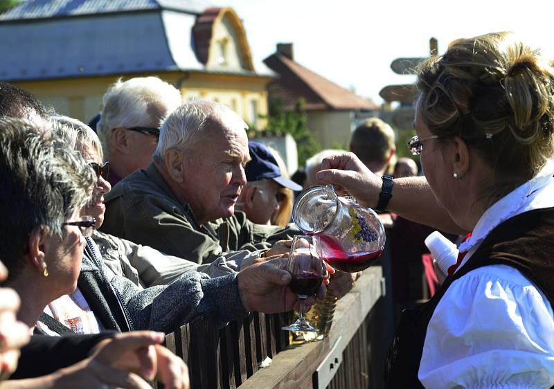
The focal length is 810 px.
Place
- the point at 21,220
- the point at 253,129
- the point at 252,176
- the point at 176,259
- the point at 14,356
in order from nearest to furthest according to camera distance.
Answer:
the point at 14,356
the point at 21,220
the point at 176,259
the point at 252,176
the point at 253,129

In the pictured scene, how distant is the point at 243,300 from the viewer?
116 inches

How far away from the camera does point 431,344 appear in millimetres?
2391

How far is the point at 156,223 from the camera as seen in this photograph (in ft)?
12.3

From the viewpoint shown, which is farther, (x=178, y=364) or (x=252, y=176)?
(x=252, y=176)

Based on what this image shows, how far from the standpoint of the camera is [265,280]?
298 cm

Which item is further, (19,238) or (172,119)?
(172,119)

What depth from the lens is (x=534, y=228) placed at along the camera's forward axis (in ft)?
8.02

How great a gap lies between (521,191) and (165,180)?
6.82ft

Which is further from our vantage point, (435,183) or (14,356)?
(435,183)

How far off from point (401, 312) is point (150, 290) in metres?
1.00

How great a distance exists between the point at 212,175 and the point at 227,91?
37.1 m

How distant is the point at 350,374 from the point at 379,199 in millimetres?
1619

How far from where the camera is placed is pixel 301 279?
297cm

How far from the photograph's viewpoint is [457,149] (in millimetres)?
2590

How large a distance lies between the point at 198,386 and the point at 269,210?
9.07 ft

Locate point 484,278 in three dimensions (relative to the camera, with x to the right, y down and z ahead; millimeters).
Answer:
(600, 243, 2342)

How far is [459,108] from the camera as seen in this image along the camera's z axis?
8.27 feet

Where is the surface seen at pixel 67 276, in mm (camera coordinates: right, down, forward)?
(-567, 222, 2191)

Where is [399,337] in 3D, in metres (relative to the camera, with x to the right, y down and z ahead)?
(0.40, 0.46, 2.63)

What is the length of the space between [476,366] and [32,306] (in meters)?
1.22

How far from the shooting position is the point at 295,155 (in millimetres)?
16062

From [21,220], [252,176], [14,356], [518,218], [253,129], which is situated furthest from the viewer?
[253,129]
